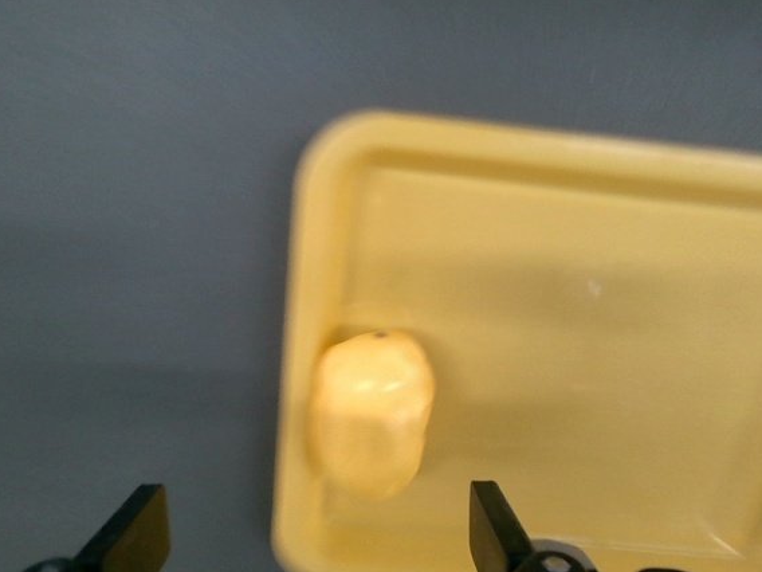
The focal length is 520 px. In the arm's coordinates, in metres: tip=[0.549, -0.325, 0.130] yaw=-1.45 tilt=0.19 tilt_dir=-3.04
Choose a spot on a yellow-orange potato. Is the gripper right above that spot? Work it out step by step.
Yellow-orange potato: at (372, 414)
Going straight down, the gripper lands at: (331, 396)
Error right in the image ≈ 0.020 m
Error up in the image ≈ -0.008 m
Image right, in the arm's axes = (cos(yaw), sin(yaw)) = (cos(-1.45), sin(-1.45)) = (0.121, -0.993)
Image up, in the arm's axes = (-sin(yaw), cos(yaw)) = (0.993, 0.121)
Move = error right · image right + error up · image up = 0.020 · (0.121, -0.993) + (-0.008) · (0.993, 0.121) = (-0.006, -0.021) m
Target = tip + move = (0.549, -0.325) + (-0.006, -0.021) = (0.543, -0.346) m
Distance to move = √((-0.006)² + (-0.021)²) = 0.022 m
Lined up (within 0.02 m)? 0.022 ≥ 0.02, so no
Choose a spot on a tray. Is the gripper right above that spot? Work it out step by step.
Tray: at (619, 394)
Going straight down, the gripper lands at: (331, 396)
Error right in the image ≈ 0.166 m
Error up in the image ≈ -0.024 m
Image right, in the arm's axes = (cos(yaw), sin(yaw)) = (cos(-1.45), sin(-1.45)) = (0.121, -0.993)
Image up, in the arm's axes = (-sin(yaw), cos(yaw)) = (0.993, 0.121)
Move = error right · image right + error up · image up = 0.166 · (0.121, -0.993) + (-0.024) · (0.993, 0.121) = (-0.004, -0.168) m
Target = tip + move = (0.549, -0.325) + (-0.004, -0.168) = (0.545, -0.493) m
Distance to move = √((-0.004)² + (-0.168)²) = 0.168 m
Lined up (within 0.02 m)? 0.168 ≥ 0.02, so no
